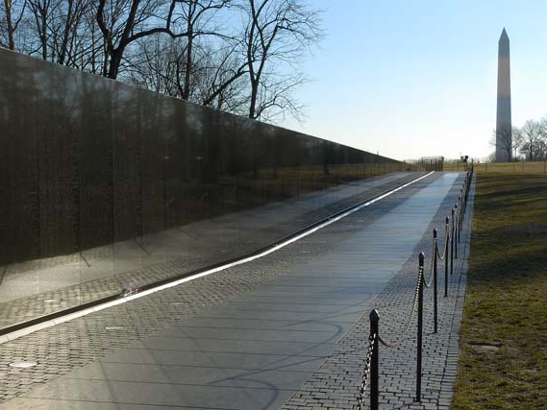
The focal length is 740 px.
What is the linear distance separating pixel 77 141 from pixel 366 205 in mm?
22151

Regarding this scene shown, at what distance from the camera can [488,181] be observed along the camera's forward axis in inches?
1997

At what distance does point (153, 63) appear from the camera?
37.2 m

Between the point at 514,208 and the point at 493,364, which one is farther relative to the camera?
the point at 514,208

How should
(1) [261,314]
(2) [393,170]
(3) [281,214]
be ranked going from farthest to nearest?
(2) [393,170] > (3) [281,214] > (1) [261,314]

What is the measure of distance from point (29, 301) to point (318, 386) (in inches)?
171

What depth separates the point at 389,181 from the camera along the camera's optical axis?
160 ft

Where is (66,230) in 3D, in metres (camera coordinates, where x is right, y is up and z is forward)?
(-2.77, -0.35, 9.83)

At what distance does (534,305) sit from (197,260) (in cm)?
651

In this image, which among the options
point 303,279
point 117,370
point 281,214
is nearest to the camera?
point 117,370

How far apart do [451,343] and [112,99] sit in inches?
242

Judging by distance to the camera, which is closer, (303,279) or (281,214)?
(303,279)

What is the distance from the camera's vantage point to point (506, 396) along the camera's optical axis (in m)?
5.94

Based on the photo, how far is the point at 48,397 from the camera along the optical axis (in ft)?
19.8

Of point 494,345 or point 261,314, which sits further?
point 261,314

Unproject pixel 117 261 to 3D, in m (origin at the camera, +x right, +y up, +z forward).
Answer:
(-2.37, -0.86, 11.19)

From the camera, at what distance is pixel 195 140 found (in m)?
14.1

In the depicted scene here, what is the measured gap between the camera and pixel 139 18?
29.8 m

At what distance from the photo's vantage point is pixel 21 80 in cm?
890

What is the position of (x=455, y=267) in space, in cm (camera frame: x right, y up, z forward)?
(336, -116, 1371)

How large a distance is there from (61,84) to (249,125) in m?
8.45

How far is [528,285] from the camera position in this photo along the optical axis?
11.6 meters

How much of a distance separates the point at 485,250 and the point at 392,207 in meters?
13.4
